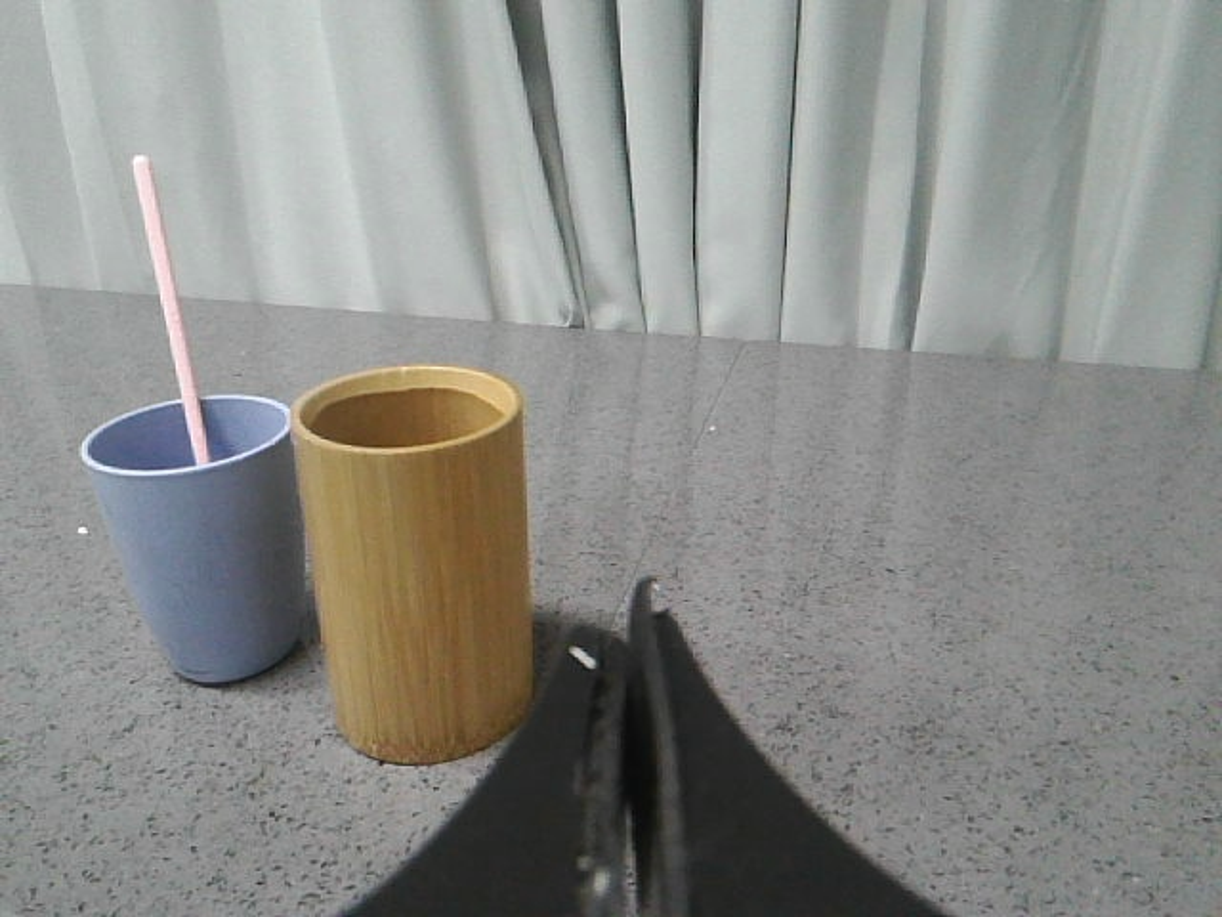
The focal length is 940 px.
If the arm must stay on the far side of the tan bamboo cup @ (409, 449) from the blue cup @ (205, 535), which side of the tan bamboo cup @ (409, 449) should it be on, left or right? Answer: right
Tap the tan bamboo cup @ (409, 449) on its side farthest from the blue cup @ (205, 535). Does it scoot right or left as the camera sees it? Answer: left
